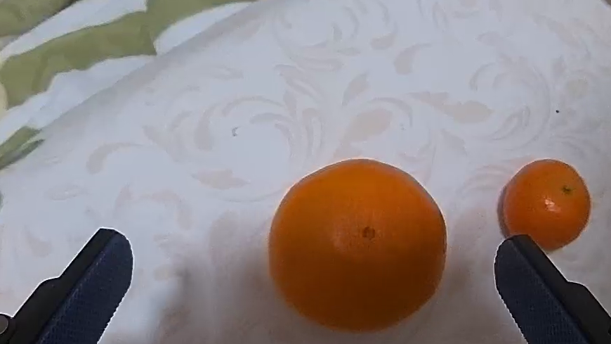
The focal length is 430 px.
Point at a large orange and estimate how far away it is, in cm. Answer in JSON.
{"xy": [357, 245], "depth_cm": 11.8}
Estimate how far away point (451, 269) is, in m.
0.159
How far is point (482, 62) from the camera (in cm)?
20.7
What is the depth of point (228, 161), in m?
0.181
